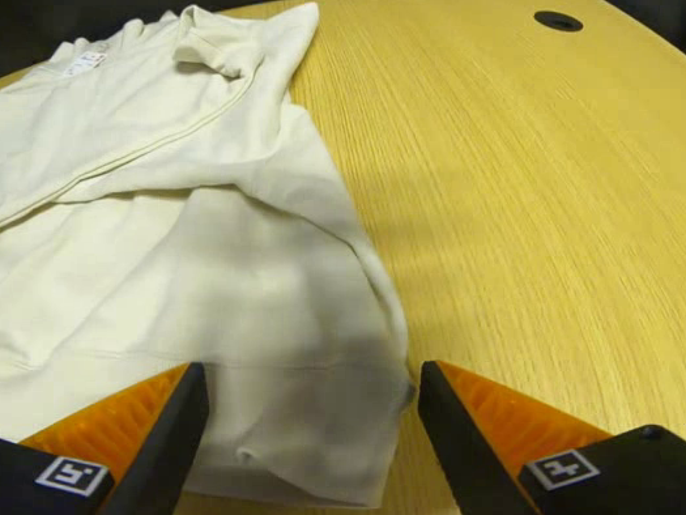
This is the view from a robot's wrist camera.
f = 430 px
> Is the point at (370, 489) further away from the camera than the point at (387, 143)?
no
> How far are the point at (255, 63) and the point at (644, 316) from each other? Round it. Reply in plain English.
Between the point at (255, 63) and the point at (644, 316), the distance is 33 centimeters.
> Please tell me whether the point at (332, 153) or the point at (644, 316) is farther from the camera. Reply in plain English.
Comparing the point at (332, 153) with the point at (644, 316), the object at greater depth is the point at (332, 153).
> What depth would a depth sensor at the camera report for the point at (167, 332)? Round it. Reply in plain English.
The camera sees the point at (167, 332) at a depth of 18 centimeters.
